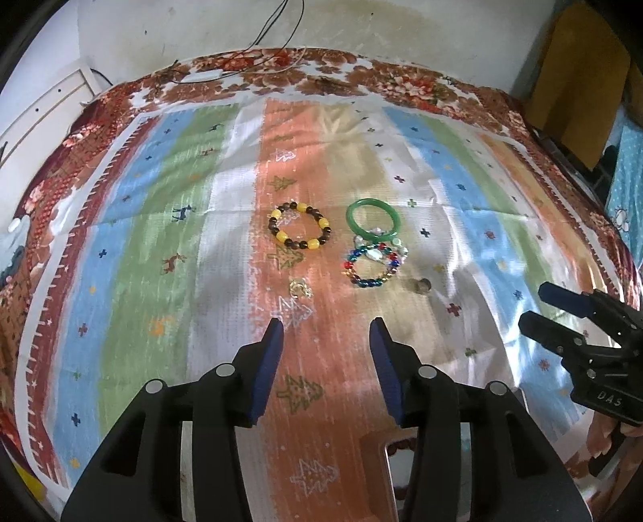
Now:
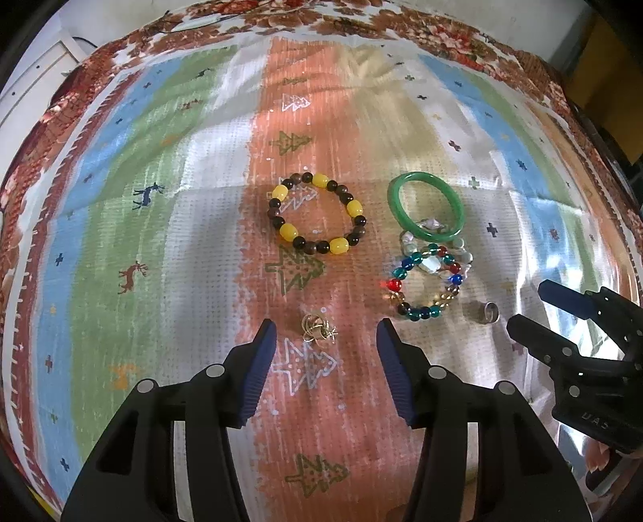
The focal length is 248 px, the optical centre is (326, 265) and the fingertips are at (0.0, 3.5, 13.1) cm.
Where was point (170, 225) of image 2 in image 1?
[203, 231]
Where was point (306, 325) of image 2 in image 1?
[292, 288]
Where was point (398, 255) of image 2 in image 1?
[352, 249]
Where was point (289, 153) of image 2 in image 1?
[281, 190]
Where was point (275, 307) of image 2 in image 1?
[273, 277]
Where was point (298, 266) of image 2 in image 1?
[288, 255]
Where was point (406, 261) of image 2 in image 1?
[356, 251]
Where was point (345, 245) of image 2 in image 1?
[317, 243]
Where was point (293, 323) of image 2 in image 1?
[284, 287]
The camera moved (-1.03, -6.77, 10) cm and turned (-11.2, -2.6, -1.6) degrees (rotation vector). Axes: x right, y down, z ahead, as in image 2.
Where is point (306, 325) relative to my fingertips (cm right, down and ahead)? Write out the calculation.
Match in image 1: (292, 288)
Lens distortion: small
Without the rotation = (292, 288) rotated by (11.2, 2.6, 1.6) degrees = (303, 239)
Disparity in y = 239 - 325 = -86 px
Pixels from centre = 239 - 265 = -26 px
Depth = (focal length × move down - pixels from centre × move ahead) / disparity = (248 × (-6.77) - (-26) × 10) / (-86) = (-1678.96 - (-260)) / (-86) = -1418.96 / (-86) = 16.5 cm
Right of the camera = (x - centre x) × depth / focal length = (306 - 326) × 16.5 / 248 = -1.3 cm
Down from the camera = (y - centre y) × depth / focal length = (325 - 265) × 16.5 / 248 = 4.0 cm
Offset = (right, down, depth) - fingertips = (-1.3, 4.0, 16.5) - (0.0, 3.5, 13.1) = (-1.3, 0.5, 3.4) cm
Would closing now pinch that exact spot? no
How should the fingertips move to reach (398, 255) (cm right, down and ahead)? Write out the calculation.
Match in image 1: (352, 249)
Lens distortion: small
Without the rotation = (352, 249) rotated by (11.2, 2.6, 1.6) degrees = (366, 200)
Disparity in y = 200 - 255 = -55 px
Pixels from centre = 200 - 265 = -65 px
Depth = (focal length × move down - pixels from centre × move ahead) / disparity = (248 × (-6.77) - (-65) × 10) / (-55) = (-1678.96 - (-650)) / (-55) = -1028.96 / (-55) = 18.7 cm
Right of the camera ≈ 5.6 cm
Down from the camera ≈ -0.8 cm
Offset = (right, down, depth) - fingertips = (5.6, -0.8, 18.7) - (0.0, 3.5, 13.1) = (5.6, -4.3, 5.6) cm
Would closing now pinch that exact spot? no
